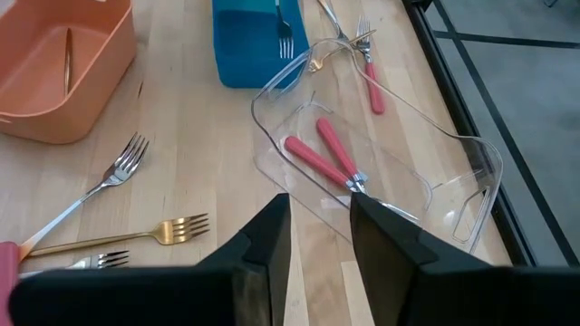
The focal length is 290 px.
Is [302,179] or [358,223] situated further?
[302,179]

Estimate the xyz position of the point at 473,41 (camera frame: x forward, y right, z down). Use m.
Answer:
(2.134, 1.356, -0.895)

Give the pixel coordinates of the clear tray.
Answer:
(453, 172)

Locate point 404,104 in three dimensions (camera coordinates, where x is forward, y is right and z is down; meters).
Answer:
(0.479, 0.190, -0.096)

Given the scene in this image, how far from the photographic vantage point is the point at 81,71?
386 millimetres

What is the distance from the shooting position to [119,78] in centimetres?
37.9

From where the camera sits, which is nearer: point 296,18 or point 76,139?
point 76,139

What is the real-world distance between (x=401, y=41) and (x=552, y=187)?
1.694 m

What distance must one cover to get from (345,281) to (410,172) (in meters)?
0.185

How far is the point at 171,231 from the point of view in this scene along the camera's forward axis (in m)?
0.318

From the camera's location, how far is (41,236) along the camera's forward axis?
11.39 inches

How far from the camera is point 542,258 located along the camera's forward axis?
4.611 ft

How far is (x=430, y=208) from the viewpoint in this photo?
0.400 metres

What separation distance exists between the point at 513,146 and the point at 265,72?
1.895 m

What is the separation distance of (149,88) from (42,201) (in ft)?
0.600

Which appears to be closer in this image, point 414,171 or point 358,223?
point 358,223

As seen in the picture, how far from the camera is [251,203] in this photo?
1.164 ft

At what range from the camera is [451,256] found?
0.204 ft
